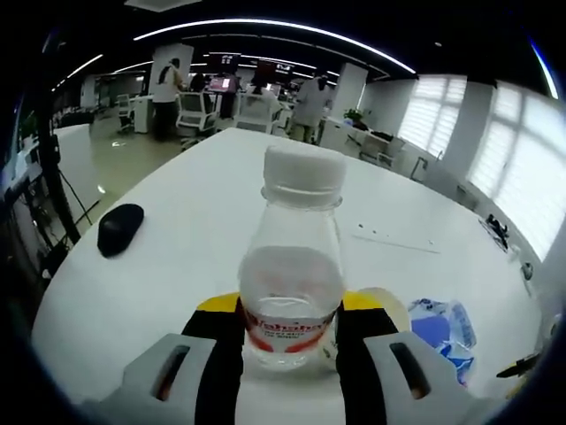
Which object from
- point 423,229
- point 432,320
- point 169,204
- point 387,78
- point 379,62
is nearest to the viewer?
point 432,320

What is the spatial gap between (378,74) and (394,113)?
163.5 centimetres

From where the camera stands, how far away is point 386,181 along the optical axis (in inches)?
26.70

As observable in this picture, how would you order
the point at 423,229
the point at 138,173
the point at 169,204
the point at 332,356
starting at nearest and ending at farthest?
the point at 332,356, the point at 169,204, the point at 423,229, the point at 138,173

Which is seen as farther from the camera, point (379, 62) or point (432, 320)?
point (379, 62)

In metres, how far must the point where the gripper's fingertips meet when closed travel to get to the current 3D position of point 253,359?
0.096

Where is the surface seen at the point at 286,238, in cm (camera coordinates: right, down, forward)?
(-0.1, 1.0, 7.0)

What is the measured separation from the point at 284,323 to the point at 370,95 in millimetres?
6894

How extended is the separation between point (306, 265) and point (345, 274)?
8.23 inches

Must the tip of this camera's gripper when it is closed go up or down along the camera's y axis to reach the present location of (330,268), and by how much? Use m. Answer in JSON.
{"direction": "up", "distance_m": 0.027}

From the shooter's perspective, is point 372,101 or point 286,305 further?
point 372,101

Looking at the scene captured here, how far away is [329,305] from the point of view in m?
0.076

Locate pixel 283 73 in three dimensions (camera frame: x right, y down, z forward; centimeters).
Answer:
(-9.8, -226.4, 248.0)

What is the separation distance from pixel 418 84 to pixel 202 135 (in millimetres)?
4665

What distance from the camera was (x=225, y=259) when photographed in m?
0.227

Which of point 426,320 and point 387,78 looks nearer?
point 426,320

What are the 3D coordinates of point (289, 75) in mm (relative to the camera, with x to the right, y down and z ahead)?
(4, -2257, 2523)

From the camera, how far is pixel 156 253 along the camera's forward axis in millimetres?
199

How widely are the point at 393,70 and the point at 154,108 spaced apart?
17.801ft

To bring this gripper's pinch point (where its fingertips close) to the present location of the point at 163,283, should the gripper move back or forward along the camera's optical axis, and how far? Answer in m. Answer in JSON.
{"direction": "forward", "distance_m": 0.046}

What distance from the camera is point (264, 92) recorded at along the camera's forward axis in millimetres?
1866

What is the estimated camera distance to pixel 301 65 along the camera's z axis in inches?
169.87

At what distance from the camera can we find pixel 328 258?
0.074 metres

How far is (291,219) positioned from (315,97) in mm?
2621

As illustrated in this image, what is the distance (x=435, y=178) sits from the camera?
132.0cm

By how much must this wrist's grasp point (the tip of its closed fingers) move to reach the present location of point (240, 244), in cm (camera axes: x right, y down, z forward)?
(-6.6, -0.4, 13.2)

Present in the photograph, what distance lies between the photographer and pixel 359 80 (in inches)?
172.14
